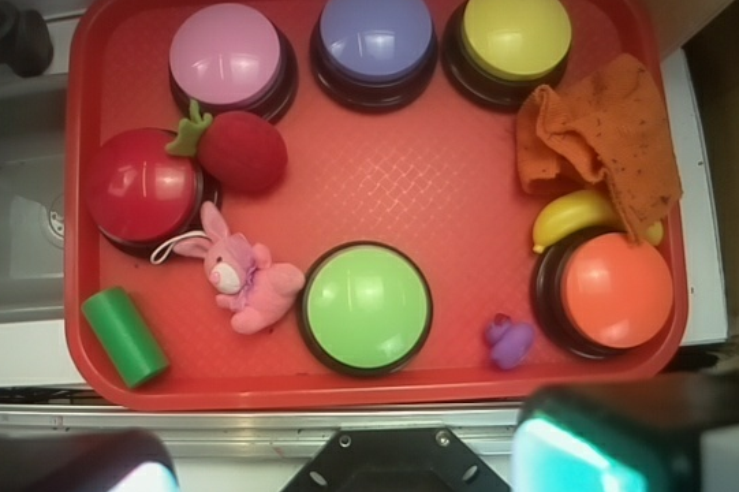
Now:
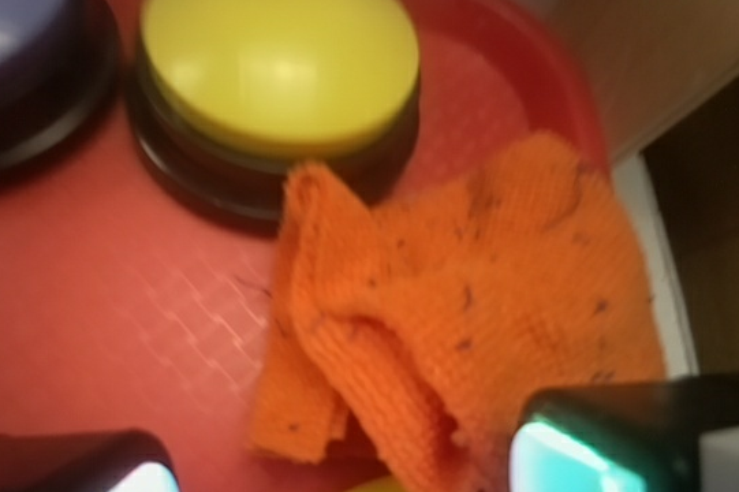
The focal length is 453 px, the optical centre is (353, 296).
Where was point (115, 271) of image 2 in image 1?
[454, 132]
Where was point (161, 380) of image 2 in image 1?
[479, 170]
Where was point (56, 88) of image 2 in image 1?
[430, 62]
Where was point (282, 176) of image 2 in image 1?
[523, 88]
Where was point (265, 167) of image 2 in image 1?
[516, 84]
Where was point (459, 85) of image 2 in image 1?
[584, 24]
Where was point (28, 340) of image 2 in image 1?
[431, 161]
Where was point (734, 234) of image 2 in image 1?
[728, 87]
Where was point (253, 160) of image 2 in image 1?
[512, 82]
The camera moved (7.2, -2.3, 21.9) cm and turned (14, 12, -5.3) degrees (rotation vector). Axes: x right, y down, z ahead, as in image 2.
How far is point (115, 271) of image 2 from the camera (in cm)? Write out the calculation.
Same point in image 1: (454, 132)
Lens distortion: small
Without the rotation = (454, 132) rotated by (-14, -12, 5.3) degrees = (363, 257)
Parallax in x = 363 - 115 = 248 px
Pixels from centre = 363 - 353 = 10 px
Depth = (focal length * move right - pixels from centre * move ahead) / parallax = (453 * 7.2 - 10 * 21.9) / 248 = (3261.6 - 219) / 248 = 3042.6 / 248 = 12.3 cm
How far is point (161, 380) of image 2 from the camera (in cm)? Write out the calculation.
Same point in image 1: (479, 170)
Lens distortion: small
Without the rotation = (479, 170) rotated by (-14, -12, 5.3) degrees = (384, 293)
Parallax in x = 384 - 161 = 223 px
Pixels from centre = 384 - 353 = 31 px
Depth = (focal length * move right - pixels from centre * move ahead) / parallax = (453 * 7.2 - 31 * 21.9) / 223 = (3261.6 - 678.9) / 223 = 2582.7 / 223 = 11.6 cm
